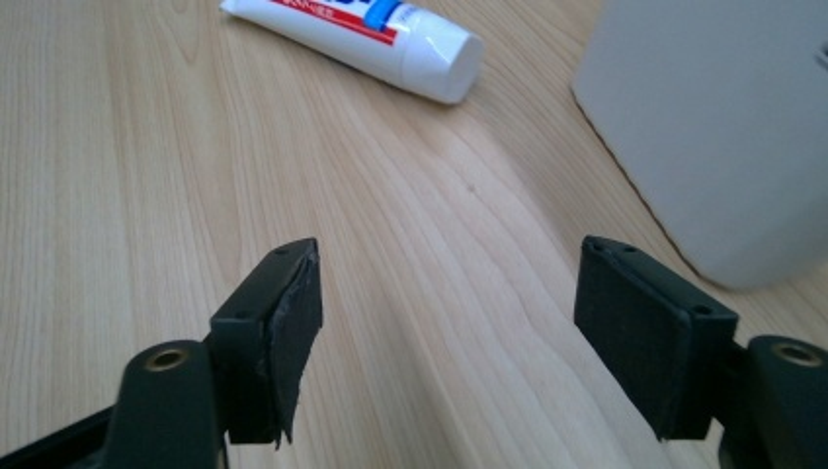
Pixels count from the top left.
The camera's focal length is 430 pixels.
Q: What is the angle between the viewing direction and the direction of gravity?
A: ~30 deg
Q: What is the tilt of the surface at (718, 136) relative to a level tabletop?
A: ~87 deg
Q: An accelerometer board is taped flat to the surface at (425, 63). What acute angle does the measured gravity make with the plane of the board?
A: ~23 deg
